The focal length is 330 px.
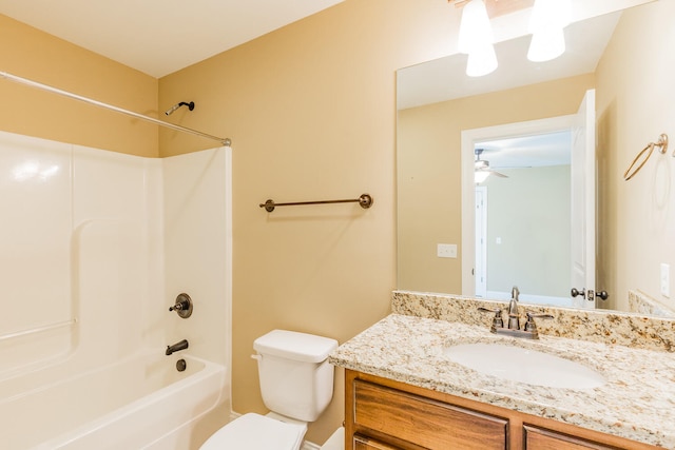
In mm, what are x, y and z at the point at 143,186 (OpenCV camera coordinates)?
(-1407, -284, 2385)

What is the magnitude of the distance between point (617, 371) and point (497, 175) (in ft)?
2.57

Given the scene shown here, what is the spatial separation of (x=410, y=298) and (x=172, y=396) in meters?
1.32

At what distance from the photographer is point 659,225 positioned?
105 cm

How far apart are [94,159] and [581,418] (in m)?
2.66

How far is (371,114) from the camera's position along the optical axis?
5.22ft

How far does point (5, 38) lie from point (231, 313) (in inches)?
77.5

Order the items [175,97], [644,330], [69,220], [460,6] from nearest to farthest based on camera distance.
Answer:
1. [644,330]
2. [460,6]
3. [69,220]
4. [175,97]

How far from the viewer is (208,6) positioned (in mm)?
1701

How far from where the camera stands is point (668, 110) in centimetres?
102

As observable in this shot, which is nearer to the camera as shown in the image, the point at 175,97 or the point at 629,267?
the point at 629,267

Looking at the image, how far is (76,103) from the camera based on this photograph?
2098mm

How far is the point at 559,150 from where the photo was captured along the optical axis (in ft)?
4.12

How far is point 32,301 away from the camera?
1.83m

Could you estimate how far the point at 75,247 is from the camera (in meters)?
2.00

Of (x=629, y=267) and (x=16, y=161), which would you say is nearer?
(x=629, y=267)

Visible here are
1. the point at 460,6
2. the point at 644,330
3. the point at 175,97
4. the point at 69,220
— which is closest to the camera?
the point at 644,330

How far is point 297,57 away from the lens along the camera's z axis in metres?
1.81

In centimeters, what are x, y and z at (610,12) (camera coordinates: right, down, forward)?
(96, -75, 115)

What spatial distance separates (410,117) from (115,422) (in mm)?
1888

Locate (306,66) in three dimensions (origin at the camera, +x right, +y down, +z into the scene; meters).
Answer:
(-0.17, -0.86, 1.78)

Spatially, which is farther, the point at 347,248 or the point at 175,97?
the point at 175,97

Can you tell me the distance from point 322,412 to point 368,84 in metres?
1.64
